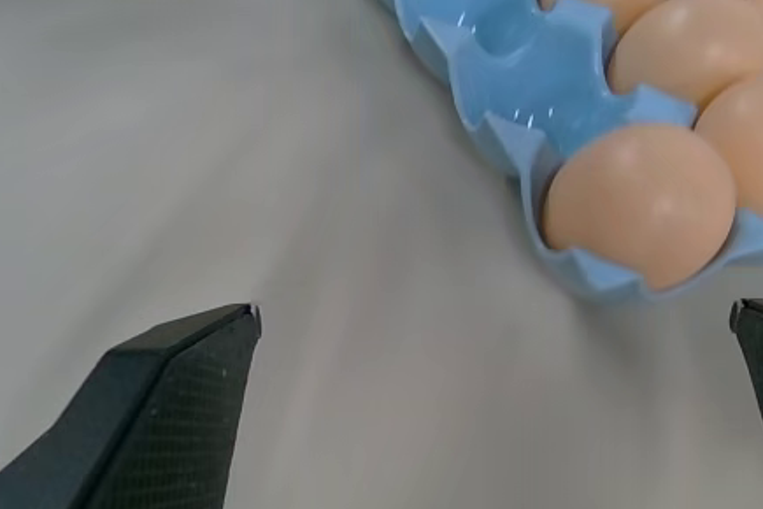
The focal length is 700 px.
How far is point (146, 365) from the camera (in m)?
0.072
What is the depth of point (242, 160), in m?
0.211
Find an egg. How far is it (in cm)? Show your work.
Position in the image: (644, 199)
Edges: (563, 166), (728, 232)
Span in the image = sqrt((728 - 563)^2 + (232 - 166)^2) = 178 px
Real span: about 4.3 cm
Depth = focal length * real span / span in the image = 700 * 4.3 / 178 = 16.9 cm
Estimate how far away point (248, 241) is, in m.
0.189
